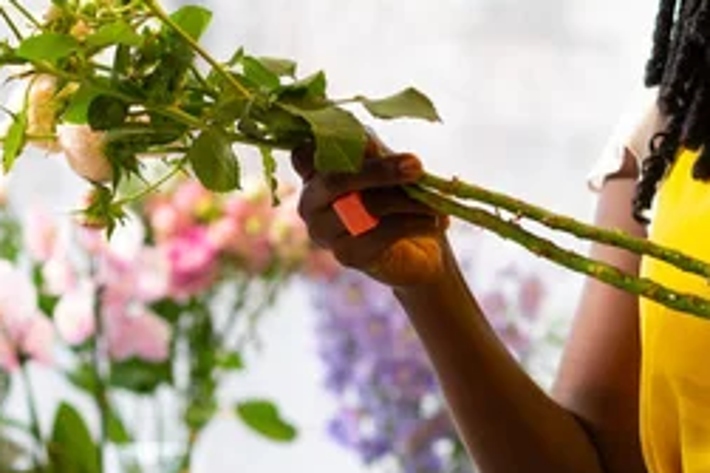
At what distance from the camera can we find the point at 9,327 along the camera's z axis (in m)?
2.11

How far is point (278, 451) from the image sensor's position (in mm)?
2583

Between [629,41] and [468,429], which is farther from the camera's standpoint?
[629,41]

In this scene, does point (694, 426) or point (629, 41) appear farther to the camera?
point (629, 41)

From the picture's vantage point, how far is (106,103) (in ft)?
3.25

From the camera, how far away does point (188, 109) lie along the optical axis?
3.35ft

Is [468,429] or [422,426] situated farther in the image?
[422,426]

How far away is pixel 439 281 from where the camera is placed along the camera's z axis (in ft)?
3.70

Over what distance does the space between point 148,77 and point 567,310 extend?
5.75 ft

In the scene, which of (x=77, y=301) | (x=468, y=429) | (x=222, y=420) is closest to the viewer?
(x=468, y=429)

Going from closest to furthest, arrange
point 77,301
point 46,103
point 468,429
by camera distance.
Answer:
1. point 46,103
2. point 468,429
3. point 77,301

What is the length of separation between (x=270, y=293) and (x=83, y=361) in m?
0.20

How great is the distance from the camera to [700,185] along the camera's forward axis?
119cm

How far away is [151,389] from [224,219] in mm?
183

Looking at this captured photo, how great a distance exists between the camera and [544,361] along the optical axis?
2.65 m

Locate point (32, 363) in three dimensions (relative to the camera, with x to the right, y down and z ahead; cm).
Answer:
(-33, 13, 228)

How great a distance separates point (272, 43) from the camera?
265 cm

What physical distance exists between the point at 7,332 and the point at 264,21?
2.22ft

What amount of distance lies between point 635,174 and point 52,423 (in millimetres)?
1066

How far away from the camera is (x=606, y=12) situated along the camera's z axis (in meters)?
2.88

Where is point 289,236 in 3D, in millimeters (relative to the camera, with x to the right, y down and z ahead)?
(-66, 0, 2255)

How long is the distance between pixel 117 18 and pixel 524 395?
0.33 m

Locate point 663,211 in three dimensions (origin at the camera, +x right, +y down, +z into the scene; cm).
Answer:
(17, -1, 122)
